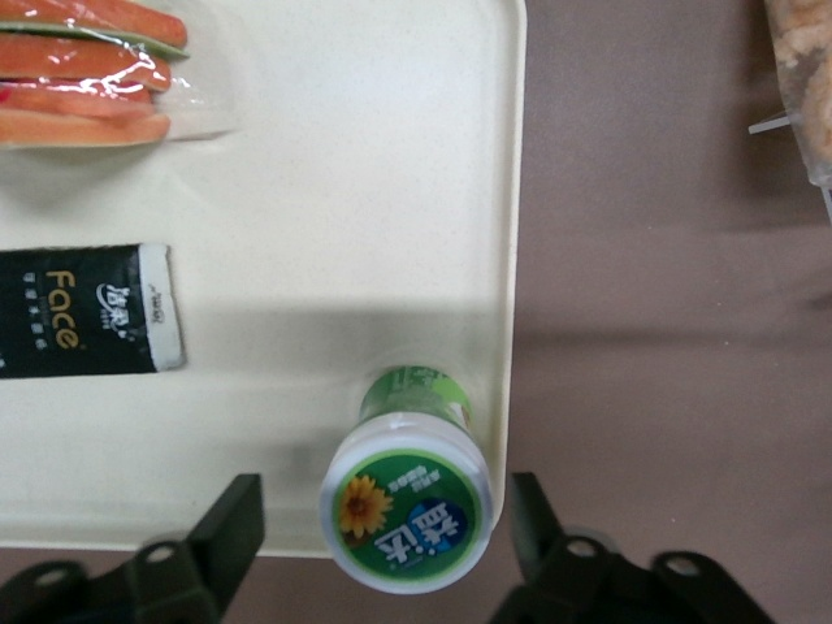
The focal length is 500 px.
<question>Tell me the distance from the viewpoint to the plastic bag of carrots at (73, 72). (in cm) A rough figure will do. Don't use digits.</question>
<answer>Seventeen centimetres.</answer>
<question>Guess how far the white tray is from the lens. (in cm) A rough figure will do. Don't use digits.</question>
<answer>Twenty-two centimetres.</answer>
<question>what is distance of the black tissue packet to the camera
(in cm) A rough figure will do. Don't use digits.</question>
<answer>Twenty centimetres.</answer>
